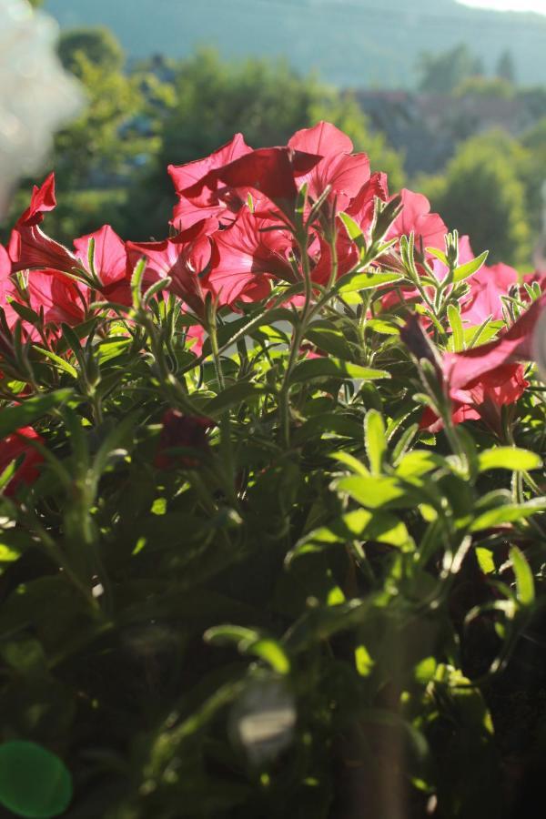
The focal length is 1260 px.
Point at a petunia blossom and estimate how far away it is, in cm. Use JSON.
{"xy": [35, 238], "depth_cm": 55.2}
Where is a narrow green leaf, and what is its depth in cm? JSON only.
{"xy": [334, 370], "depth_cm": 49.0}
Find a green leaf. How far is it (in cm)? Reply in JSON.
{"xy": [355, 533], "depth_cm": 43.4}
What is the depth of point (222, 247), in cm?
53.7
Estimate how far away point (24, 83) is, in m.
0.441
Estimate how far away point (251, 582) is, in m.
0.465
